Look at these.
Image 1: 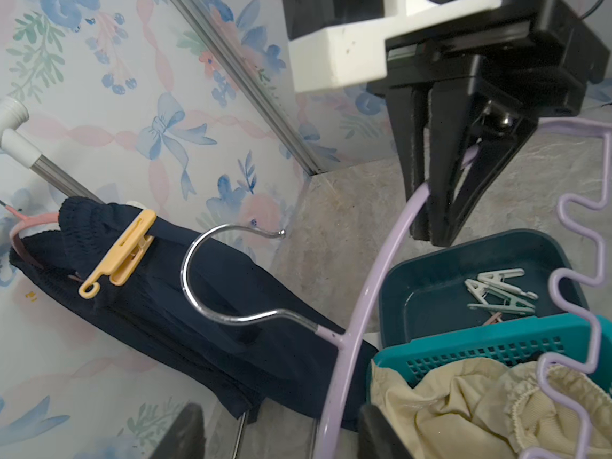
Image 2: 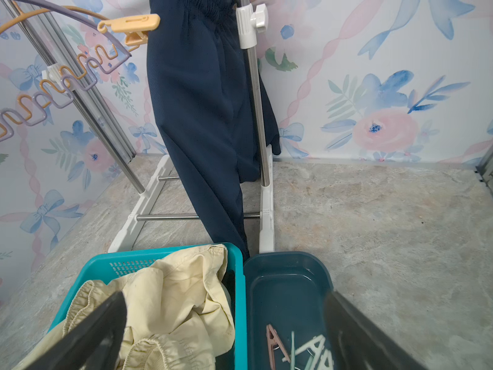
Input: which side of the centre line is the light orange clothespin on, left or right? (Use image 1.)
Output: left
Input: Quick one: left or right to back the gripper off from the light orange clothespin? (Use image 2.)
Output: right
